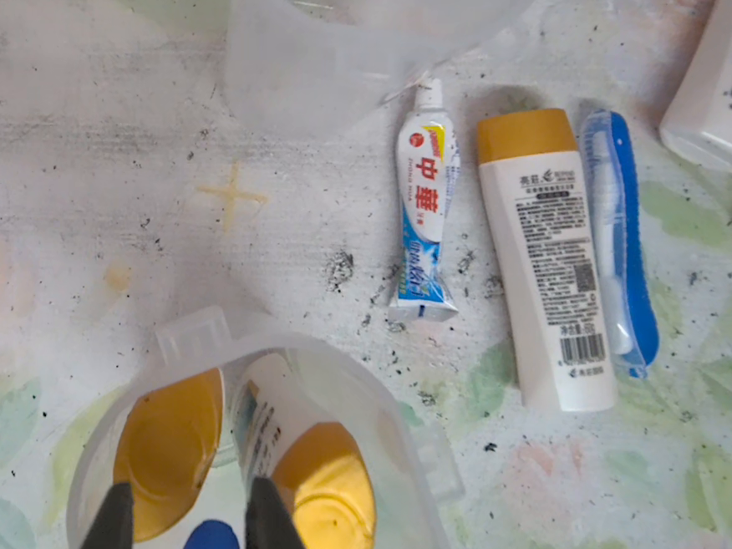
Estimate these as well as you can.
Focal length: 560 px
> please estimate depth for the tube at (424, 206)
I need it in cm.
I'd say 25.9 cm.
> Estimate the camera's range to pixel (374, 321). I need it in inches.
Its depth is about 10.6 in.
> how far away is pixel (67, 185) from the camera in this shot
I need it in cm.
22.8 cm or so.
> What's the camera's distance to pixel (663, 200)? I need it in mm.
I'd estimate 309 mm.
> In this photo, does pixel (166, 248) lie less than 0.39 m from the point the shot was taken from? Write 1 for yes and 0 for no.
1
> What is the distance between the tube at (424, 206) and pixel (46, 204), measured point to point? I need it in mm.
Around 168 mm, point to point.
